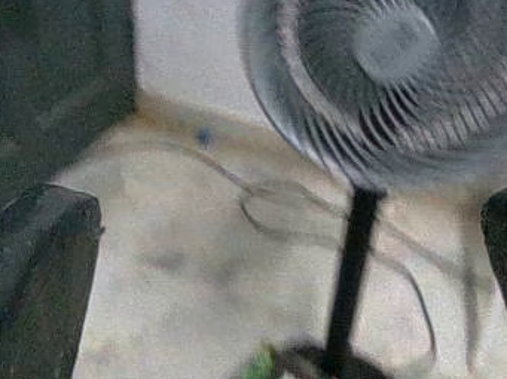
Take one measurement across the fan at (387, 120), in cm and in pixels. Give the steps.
Actual size ≈ 22.2 cm
Edge pixels: (245, 58), (499, 170)
Size in pixels = sqrt((499 - 245)^2 + (170 - 58)^2) = 278 px
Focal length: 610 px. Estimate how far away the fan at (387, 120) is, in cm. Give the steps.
Depth = focal length * actual size / size in pixels = 610 * 22.2 / 278 = 48.7 cm
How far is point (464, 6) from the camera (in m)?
0.452
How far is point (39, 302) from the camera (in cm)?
7.4
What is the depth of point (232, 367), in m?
0.986
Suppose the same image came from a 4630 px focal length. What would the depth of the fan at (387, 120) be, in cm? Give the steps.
Depth = focal length * actual size / size in pixels = 4630 * 22.2 / 278 = 369.7 cm
